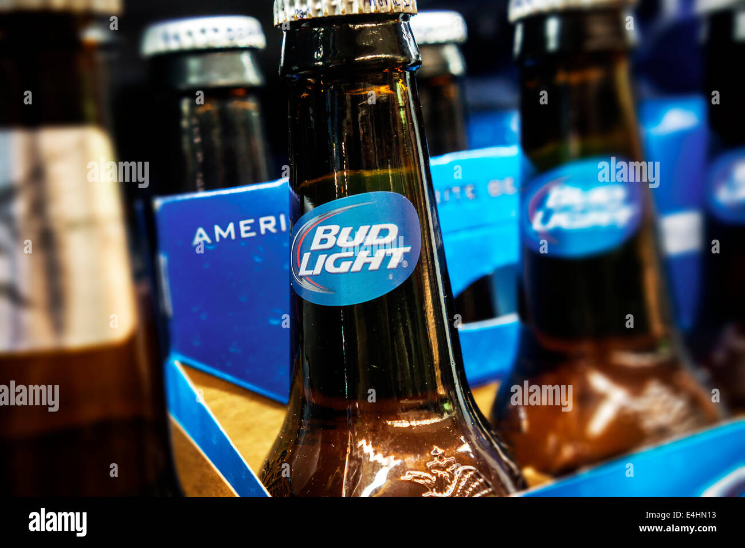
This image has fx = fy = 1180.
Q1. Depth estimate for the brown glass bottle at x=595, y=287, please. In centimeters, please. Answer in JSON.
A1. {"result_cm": 28.1}

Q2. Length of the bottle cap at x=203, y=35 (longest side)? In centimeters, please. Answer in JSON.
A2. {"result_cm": 2.8}

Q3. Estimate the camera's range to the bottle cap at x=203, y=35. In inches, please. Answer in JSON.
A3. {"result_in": 10.8}

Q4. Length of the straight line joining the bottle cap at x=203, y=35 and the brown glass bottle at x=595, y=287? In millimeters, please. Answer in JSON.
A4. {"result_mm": 110}

